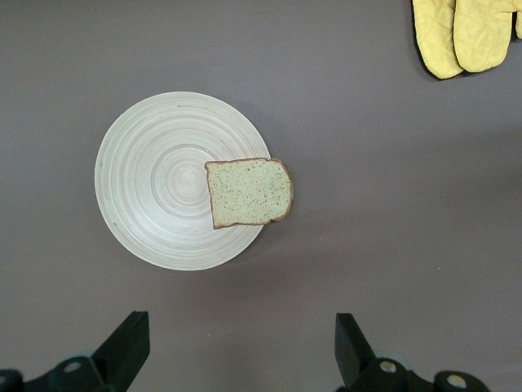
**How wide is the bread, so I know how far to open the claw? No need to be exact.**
about 14 centimeters

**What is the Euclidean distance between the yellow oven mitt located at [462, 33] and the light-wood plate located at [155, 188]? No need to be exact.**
about 57 centimeters

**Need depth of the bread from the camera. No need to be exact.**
about 52 centimeters

